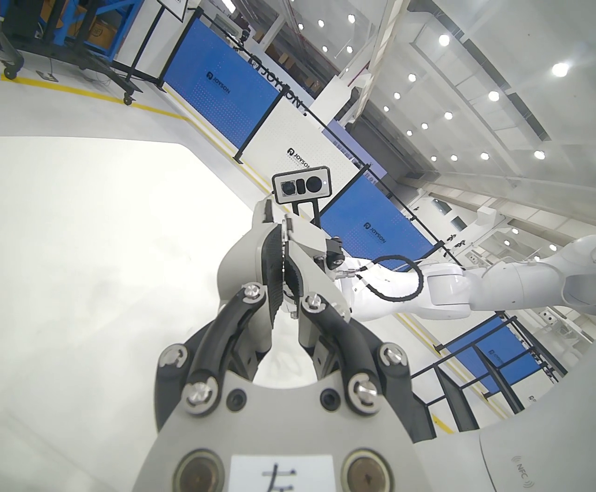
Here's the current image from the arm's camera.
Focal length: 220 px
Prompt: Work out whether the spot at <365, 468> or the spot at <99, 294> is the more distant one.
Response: spot at <99, 294>

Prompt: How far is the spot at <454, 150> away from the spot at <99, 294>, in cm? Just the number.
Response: 744.5

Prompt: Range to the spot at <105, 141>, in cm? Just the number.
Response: 40.4

